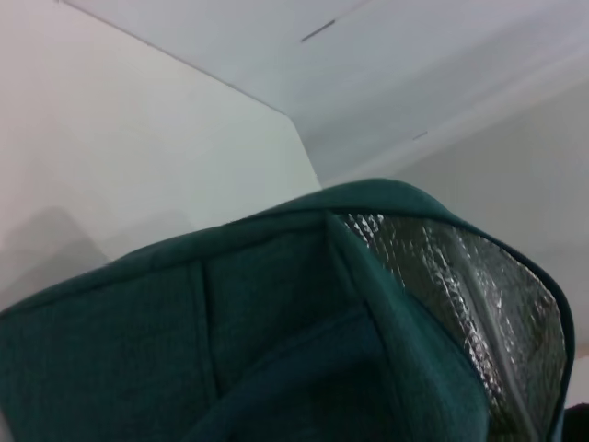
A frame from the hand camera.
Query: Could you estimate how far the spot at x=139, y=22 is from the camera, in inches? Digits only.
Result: 19.0
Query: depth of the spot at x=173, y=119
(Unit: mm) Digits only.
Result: 508
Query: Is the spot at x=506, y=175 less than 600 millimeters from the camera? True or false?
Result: False.
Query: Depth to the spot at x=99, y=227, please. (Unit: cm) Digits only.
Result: 35.9
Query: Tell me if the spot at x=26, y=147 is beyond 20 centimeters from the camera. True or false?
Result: True.
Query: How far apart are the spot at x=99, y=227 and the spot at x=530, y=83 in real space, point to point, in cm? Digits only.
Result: 104.4
